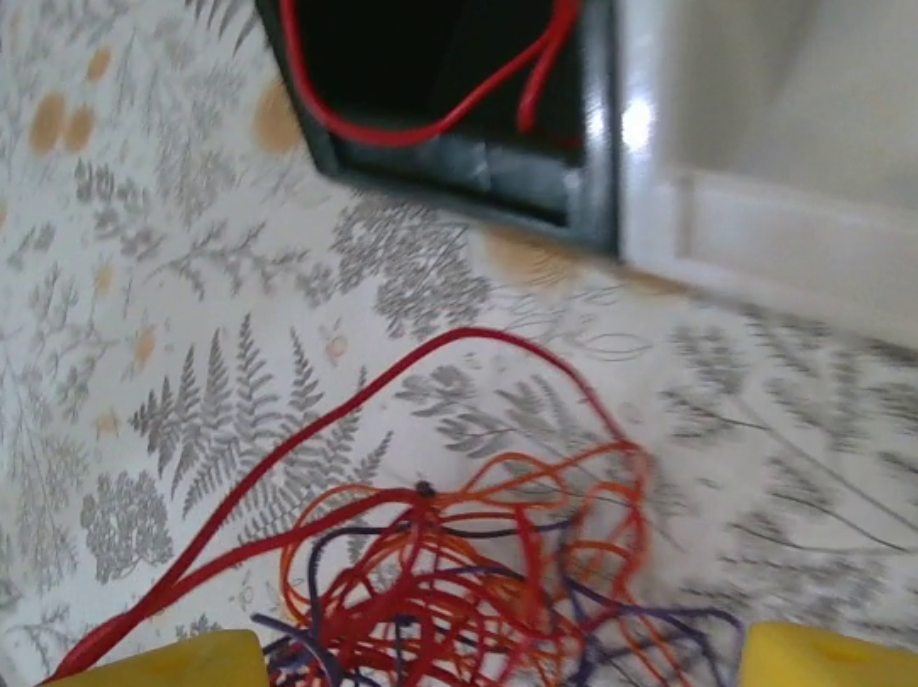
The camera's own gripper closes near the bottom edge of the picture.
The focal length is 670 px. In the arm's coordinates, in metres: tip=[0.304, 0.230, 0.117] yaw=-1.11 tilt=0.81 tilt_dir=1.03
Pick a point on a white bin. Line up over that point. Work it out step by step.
White bin: at (830, 253)
Where the gripper would land: (681, 603)
Error right in the picture ≈ 0.047 m
Error up in the picture ≈ 0.074 m
Picture right, in the arm's axes = (cos(yaw), sin(yaw)) = (cos(-1.11), sin(-1.11)) = (0.445, -0.896)
Picture up, in the arm's axes = (-sin(yaw), cos(yaw)) = (0.896, 0.445)
Move = error right × picture right + error up × picture up = 0.047 × (0.445, -0.896) + 0.074 × (0.896, 0.445) = (0.087, -0.009) m
Target = tip + move = (0.304, 0.230) + (0.087, -0.009) = (0.391, 0.221) m
Length of the move = √(0.087² + (-0.009)²) = 0.087 m
Already lined up (within 0.02 m)? 0.087 ≥ 0.02, so no
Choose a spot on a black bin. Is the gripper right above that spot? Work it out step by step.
Black bin: at (457, 170)
Where the gripper would land: (681, 603)
Error right in the picture ≈ -0.044 m
Error up in the picture ≈ 0.121 m
Picture right, in the arm's axes = (cos(yaw), sin(yaw)) = (cos(-1.11), sin(-1.11)) = (0.445, -0.896)
Picture up, in the arm's axes = (-sin(yaw), cos(yaw)) = (0.896, 0.445)
Move = error right × picture right + error up × picture up = -0.044 × (0.445, -0.896) + 0.121 × (0.896, 0.445) = (0.089, 0.093) m
Target = tip + move = (0.304, 0.230) + (0.089, 0.093) = (0.393, 0.323) m
Length of the move = √(0.089² + 0.093²) = 0.129 m
Lined up (within 0.02 m)? 0.129 ≥ 0.02, so no
